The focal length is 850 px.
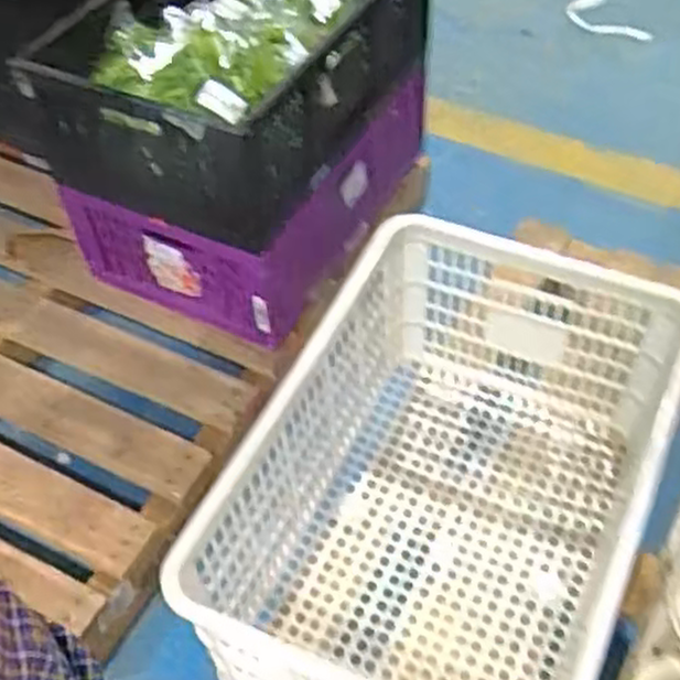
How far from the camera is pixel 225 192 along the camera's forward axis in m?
1.253

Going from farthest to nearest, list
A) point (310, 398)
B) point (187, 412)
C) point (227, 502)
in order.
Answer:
point (187, 412) > point (310, 398) > point (227, 502)

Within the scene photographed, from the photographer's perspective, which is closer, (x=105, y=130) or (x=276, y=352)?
(x=105, y=130)

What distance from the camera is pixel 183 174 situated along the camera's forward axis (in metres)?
1.235

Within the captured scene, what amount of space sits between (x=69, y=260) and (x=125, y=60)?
0.400 m

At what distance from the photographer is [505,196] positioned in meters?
1.991

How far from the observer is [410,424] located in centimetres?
128.7

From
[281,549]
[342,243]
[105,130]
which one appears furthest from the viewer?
[342,243]

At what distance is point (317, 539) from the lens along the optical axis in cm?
116.4

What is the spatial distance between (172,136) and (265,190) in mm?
155

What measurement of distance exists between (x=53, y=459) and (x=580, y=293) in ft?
2.863

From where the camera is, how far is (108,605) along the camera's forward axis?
45.78 inches

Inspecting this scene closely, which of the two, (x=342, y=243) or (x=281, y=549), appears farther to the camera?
(x=342, y=243)

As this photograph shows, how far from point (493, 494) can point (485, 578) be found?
13.1cm

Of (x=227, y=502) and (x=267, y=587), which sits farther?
(x=267, y=587)

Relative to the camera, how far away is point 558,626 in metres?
1.082

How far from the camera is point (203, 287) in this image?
4.591 feet

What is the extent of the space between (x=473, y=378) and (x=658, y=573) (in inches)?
15.35

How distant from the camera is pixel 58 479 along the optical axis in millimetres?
1279

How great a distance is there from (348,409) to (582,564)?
382mm

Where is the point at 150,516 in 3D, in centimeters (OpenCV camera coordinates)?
(-28.4, 26.4, 125.8)

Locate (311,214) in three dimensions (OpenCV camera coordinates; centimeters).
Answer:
(-4.7, -20.4, 139.6)

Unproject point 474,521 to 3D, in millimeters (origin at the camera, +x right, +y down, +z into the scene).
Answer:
(190, 257, 1186)
